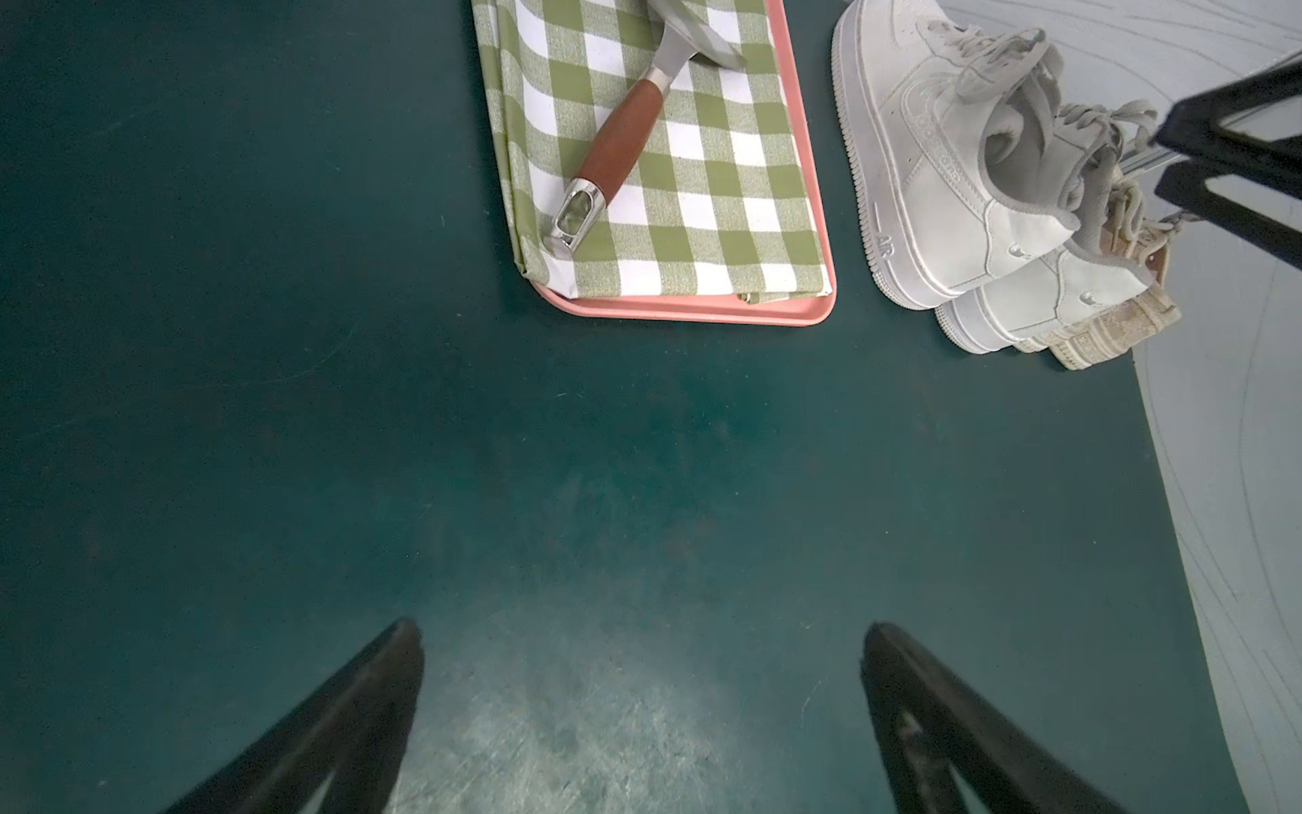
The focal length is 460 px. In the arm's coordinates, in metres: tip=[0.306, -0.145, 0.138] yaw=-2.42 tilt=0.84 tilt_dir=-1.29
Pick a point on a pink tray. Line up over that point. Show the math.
Pink tray: pixel (689, 309)
Where the gripper would land: (527, 590)
Error right in the image ≈ 0.082 m
Error up in the image ≈ 0.141 m
Image right, in the arm's axes = (cos(yaw), sin(yaw)) = (cos(-2.42), sin(-2.42)) = (-0.751, -0.661)
Image up, in the arm's axes = (-sin(yaw), cos(yaw)) = (0.661, -0.751)
Move = error right * image right + error up * image up = 0.082 * (-0.751, -0.661) + 0.141 * (0.661, -0.751) = (0.032, -0.160) m
Target = tip + move = (0.306, -0.145) + (0.032, -0.160) = (0.338, -0.305) m
Distance to move = sqrt(0.032^2 + (-0.160)^2) = 0.163 m
Lined up to begin with (within 0.02 m)? 0.163 >= 0.02, so no
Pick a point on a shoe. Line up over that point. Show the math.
Shoe: pixel (947, 97)
Where the gripper would land: (527, 590)
Error right in the image ≈ 0.249 m
Error up in the image ≈ 0.294 m
Image right, in the arm's axes = (cos(yaw), sin(yaw)) = (cos(-2.42), sin(-2.42)) = (-0.751, -0.661)
Image up, in the arm's axes = (-sin(yaw), cos(yaw)) = (0.661, -0.751)
Move = error right * image right + error up * image up = 0.249 * (-0.751, -0.661) + 0.294 * (0.661, -0.751) = (0.007, -0.385) m
Target = tip + move = (0.306, -0.145) + (0.007, -0.385) = (0.313, -0.530) m
Distance to move = sqrt(0.007^2 + (-0.385)^2) = 0.385 m
Lined up to begin with (within 0.02 m)? 0.385 >= 0.02, so no
